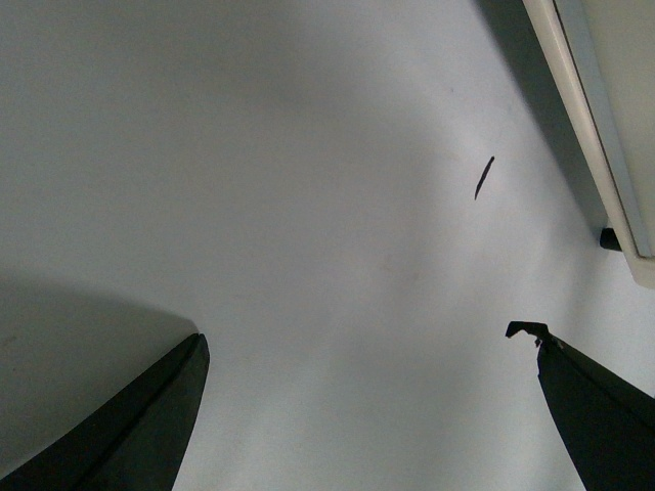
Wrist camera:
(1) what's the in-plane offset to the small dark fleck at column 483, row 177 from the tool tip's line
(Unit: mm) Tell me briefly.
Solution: 61 mm to the right and 8 mm up, roughly.
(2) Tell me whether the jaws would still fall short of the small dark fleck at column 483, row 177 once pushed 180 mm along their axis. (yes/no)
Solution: No
